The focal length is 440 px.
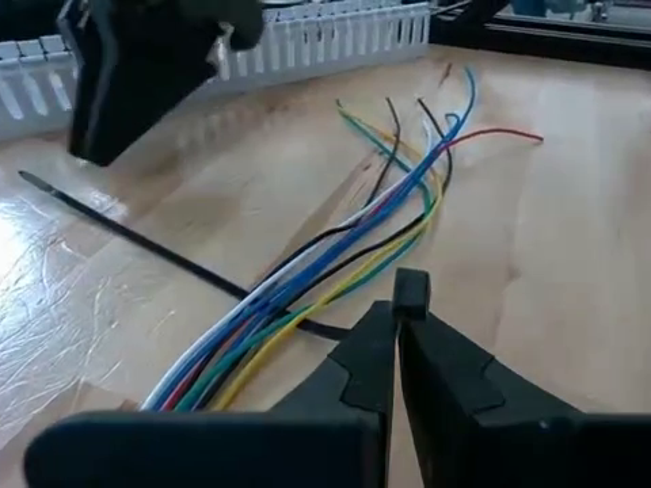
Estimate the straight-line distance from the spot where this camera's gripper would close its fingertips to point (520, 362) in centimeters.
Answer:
8.1

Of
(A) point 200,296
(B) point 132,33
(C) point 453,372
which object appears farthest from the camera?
(B) point 132,33

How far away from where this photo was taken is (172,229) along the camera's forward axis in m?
0.229

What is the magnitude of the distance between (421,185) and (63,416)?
0.200 meters

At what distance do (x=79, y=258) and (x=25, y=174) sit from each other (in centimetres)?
10.1

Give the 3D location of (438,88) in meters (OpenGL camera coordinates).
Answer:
(0.098, 0.133, -0.373)

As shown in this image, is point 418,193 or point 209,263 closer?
point 209,263

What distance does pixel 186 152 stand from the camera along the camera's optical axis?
0.955 feet

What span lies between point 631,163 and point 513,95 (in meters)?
0.122

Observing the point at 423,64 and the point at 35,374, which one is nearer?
the point at 35,374

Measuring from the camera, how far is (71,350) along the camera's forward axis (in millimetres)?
173

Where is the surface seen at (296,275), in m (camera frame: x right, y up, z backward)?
(-0.013, -0.014, -0.199)

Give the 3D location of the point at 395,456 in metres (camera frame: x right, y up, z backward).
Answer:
(0.022, -0.067, -0.137)

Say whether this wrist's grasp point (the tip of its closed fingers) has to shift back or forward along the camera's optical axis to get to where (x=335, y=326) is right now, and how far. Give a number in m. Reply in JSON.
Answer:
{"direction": "forward", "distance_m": 0.069}

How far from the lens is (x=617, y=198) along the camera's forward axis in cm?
24.1

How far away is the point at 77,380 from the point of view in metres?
0.163

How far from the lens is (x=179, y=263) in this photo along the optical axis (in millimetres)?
207

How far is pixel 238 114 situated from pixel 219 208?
0.123m

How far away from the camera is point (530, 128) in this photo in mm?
312

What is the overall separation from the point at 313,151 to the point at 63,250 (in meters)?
0.152

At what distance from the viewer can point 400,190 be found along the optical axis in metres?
0.249

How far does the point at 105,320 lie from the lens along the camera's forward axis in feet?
0.605

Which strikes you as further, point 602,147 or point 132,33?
point 602,147

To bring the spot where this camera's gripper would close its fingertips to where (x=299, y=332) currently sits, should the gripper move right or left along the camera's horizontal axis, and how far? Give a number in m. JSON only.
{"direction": "left", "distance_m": 0.027}

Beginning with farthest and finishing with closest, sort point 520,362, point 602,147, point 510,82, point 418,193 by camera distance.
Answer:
1. point 510,82
2. point 602,147
3. point 418,193
4. point 520,362

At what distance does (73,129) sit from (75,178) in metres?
0.028

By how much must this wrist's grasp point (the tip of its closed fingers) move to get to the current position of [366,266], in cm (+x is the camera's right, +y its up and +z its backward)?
(0.3, 1.0, -9.4)
